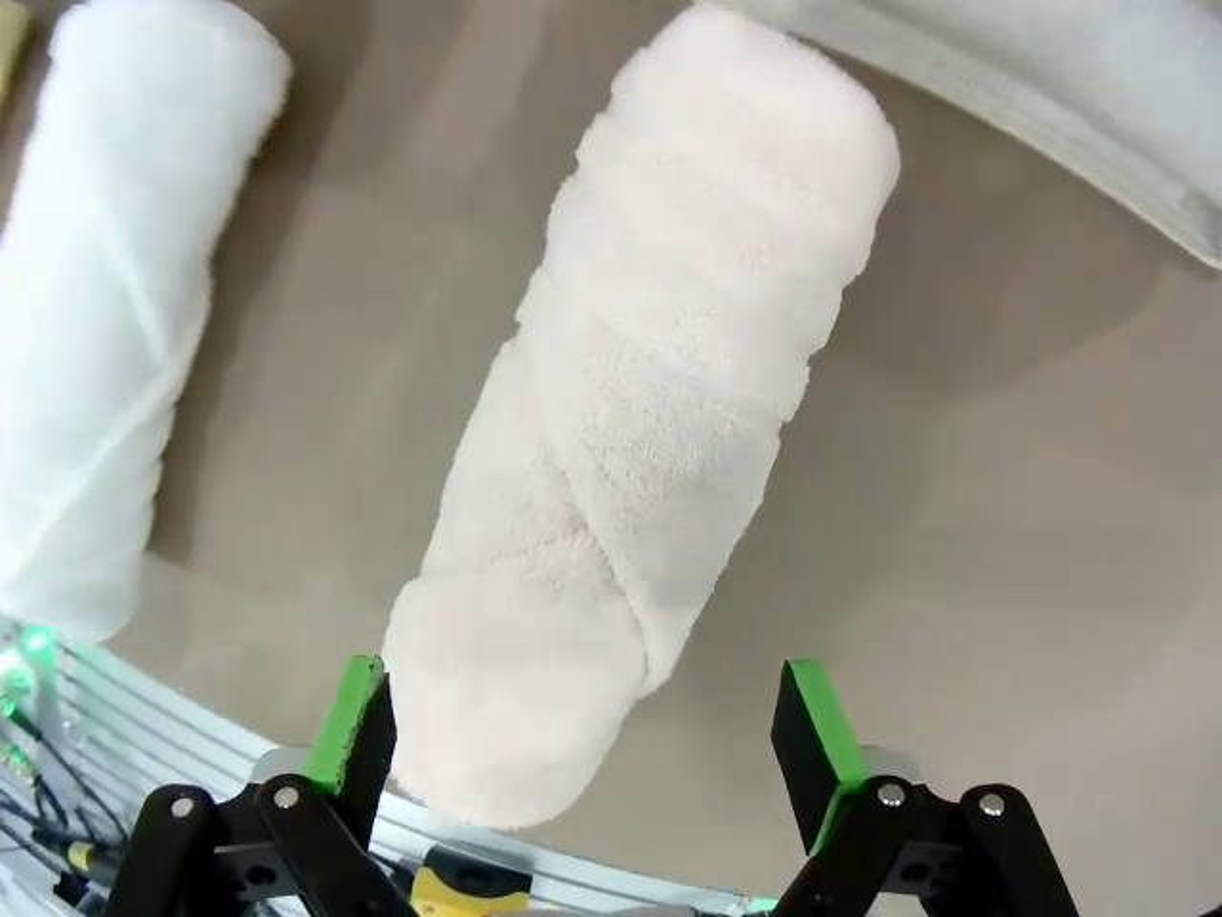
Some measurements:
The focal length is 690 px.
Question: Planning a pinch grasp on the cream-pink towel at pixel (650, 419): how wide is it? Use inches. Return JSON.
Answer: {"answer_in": 2.8}

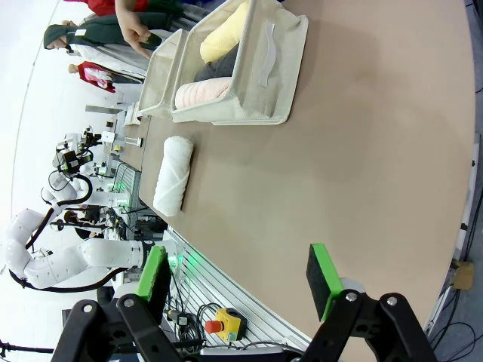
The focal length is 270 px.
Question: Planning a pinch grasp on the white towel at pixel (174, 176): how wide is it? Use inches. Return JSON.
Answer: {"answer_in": 3.3}

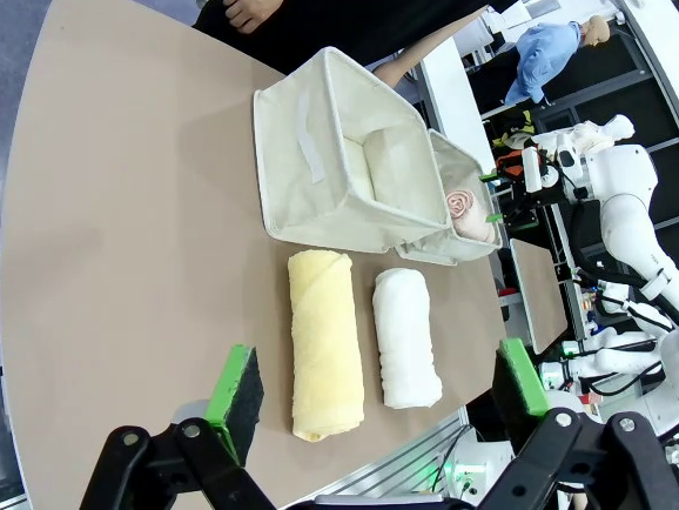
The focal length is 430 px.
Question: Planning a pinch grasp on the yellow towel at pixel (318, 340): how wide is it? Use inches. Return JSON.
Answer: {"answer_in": 2.9}

